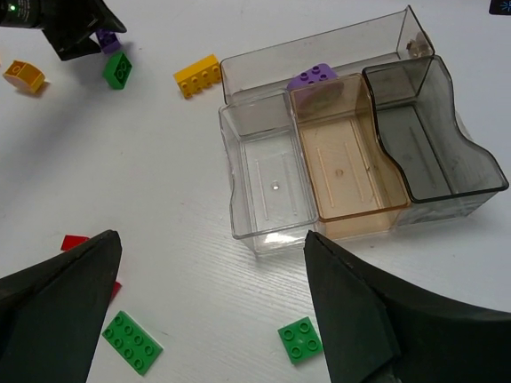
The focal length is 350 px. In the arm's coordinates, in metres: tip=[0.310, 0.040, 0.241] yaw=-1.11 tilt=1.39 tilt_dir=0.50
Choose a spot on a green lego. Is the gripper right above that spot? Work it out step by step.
Green lego: pixel (124, 334)
Where the gripper would land: (273, 324)
Offset right in the image: about -0.156 m
Offset up in the image: about -0.006 m
Image right, in the arm's axes = (cos(yaw), sin(yaw)) = (cos(-1.11), sin(-1.11)) = (0.445, -0.896)
Image up, in the arm's axes = (-sin(yaw), cos(yaw)) = (0.896, 0.445)
Move = offset right * image right + offset up * image up = -0.156 * (0.445, -0.896) + (-0.006) * (0.896, 0.445) = (-0.075, 0.137) m
Target = tip + move = (0.310, 0.040) + (-0.075, 0.137) = (0.235, 0.177) m
Distance to move = sqrt((-0.075)^2 + 0.137^2) = 0.156 m
Lined up (within 0.02 m)? 0.156 >= 0.02, so no
